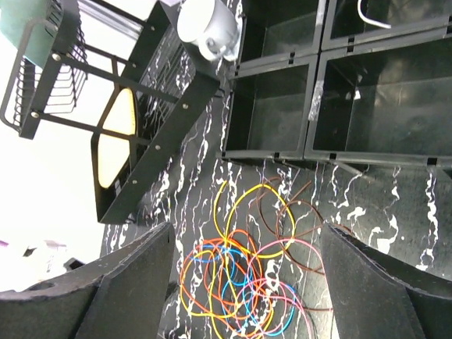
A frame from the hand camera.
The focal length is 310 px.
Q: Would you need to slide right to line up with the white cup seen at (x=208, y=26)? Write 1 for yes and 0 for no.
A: 0
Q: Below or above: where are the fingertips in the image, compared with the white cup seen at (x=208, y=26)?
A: below
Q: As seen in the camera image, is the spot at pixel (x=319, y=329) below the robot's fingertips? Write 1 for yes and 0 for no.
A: 1
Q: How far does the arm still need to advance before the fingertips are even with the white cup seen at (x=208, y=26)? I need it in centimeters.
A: 40.0
